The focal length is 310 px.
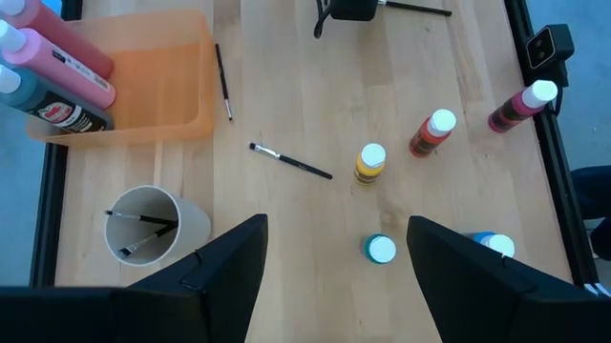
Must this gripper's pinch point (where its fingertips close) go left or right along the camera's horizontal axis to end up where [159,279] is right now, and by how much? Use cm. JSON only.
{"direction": "left", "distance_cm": 4.0}

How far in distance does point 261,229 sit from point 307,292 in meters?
0.35

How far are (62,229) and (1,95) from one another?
0.21 meters

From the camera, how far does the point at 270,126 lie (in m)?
0.47

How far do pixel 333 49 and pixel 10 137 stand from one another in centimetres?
176.9

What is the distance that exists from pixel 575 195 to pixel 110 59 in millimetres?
730

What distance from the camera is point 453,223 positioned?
41.9 centimetres

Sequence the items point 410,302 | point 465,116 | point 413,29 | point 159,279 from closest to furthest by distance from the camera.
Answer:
point 159,279
point 410,302
point 465,116
point 413,29

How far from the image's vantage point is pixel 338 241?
1.396 ft

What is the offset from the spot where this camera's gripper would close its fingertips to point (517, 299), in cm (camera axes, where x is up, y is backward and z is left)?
(-0.4, 5.2, -2.9)

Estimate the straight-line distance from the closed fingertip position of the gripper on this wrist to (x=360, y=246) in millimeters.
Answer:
328

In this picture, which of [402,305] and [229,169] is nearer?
[402,305]

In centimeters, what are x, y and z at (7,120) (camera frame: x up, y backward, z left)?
(26.4, -149.2, 146.7)

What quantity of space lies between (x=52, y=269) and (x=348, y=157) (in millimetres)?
461

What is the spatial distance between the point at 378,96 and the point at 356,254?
9.27 inches

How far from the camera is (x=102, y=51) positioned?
513 millimetres

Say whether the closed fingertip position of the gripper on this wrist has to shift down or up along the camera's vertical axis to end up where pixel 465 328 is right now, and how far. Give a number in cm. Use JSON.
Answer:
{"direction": "down", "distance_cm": 1.8}

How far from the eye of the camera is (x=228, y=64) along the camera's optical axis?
1.639 feet

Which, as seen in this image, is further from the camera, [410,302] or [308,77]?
[308,77]

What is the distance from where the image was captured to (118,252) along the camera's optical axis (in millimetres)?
325

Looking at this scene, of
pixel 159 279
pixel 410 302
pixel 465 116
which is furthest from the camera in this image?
pixel 465 116

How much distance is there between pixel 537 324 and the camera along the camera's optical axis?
0.05 m

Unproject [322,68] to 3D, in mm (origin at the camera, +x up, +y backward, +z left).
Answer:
(167, -484, -22)

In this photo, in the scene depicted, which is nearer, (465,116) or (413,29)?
(465,116)

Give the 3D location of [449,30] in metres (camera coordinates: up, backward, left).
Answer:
(0.228, -0.481, -0.221)

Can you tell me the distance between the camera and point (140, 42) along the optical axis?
500 millimetres

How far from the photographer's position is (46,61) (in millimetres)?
379
